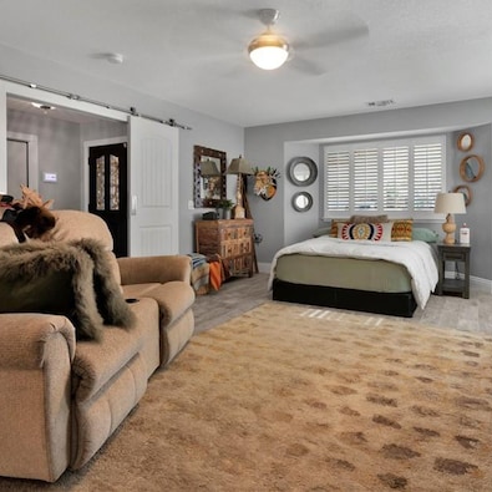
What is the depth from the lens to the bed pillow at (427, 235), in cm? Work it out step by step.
Edges: (412, 232), (439, 237)
Physical span across the view ≈ 37.1 cm
Span in the image = √((439 − 412)² + (237 − 232)²) = 27 px
Focal length ≈ 390 px
Depth = focal length × physical span ÷ span in the image = 390 × 37.1 ÷ 27 = 535.9 cm
